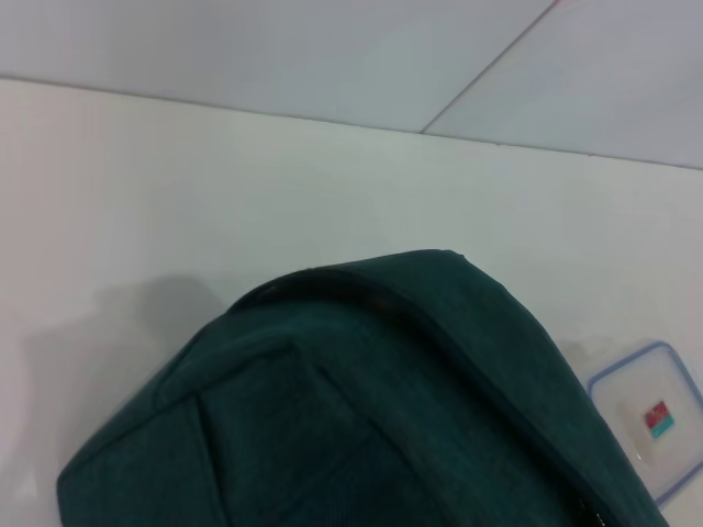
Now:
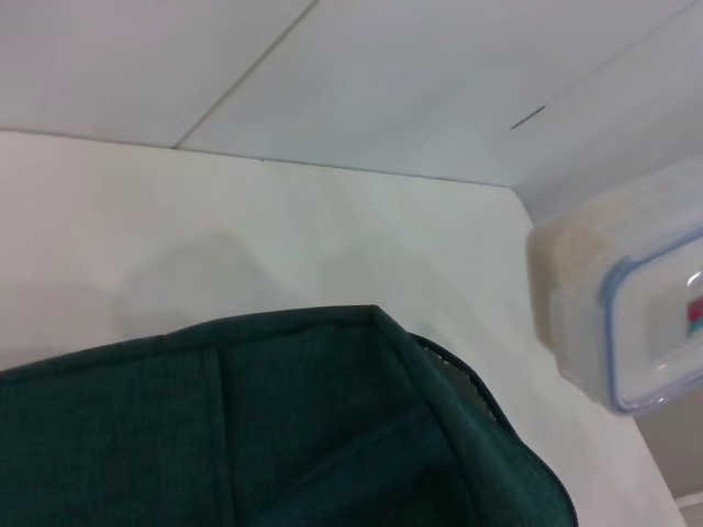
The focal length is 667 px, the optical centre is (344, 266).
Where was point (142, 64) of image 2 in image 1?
[407, 52]
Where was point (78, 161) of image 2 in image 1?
[341, 144]
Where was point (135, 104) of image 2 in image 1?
[394, 91]
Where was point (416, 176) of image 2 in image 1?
[656, 163]
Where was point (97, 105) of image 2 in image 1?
[362, 93]
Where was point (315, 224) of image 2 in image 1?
[549, 208]
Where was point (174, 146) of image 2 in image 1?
[421, 131]
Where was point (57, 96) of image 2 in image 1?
[332, 84]
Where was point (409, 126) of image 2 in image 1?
[655, 109]
